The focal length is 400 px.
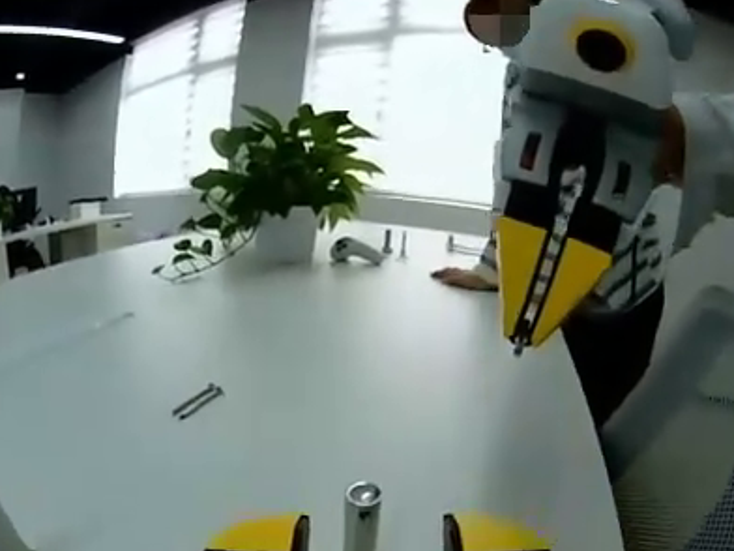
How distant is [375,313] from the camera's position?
21.82 inches

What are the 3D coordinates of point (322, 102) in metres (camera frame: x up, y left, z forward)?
(1.250, 0.308, 2.630)

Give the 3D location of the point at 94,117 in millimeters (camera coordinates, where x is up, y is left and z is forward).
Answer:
(2036, 3169, 3610)

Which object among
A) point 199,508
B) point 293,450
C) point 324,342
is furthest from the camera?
point 324,342

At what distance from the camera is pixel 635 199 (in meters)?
0.14

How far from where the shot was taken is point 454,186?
2.42 meters

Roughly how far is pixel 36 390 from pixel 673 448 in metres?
0.55

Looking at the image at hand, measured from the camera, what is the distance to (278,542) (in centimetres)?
7.7

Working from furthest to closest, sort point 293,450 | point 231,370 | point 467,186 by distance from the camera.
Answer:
1. point 467,186
2. point 231,370
3. point 293,450

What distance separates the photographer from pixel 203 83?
10.042 feet

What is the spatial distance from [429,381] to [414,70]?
2524 millimetres

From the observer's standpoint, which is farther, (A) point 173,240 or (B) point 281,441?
(A) point 173,240

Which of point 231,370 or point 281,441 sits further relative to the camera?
point 231,370

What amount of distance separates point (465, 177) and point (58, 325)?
7.598ft

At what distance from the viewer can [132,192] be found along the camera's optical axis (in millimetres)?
3550

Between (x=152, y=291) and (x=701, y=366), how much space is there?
2.414ft

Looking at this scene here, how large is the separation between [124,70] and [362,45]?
2867 mm

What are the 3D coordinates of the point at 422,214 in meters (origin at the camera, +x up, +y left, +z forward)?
(0.388, -0.344, 2.457)

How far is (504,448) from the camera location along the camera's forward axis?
254 mm

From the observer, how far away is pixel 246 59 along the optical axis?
276.5cm

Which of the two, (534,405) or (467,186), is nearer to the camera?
(534,405)

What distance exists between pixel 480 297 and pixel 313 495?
56.5 centimetres

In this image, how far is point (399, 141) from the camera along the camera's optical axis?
2.50 metres
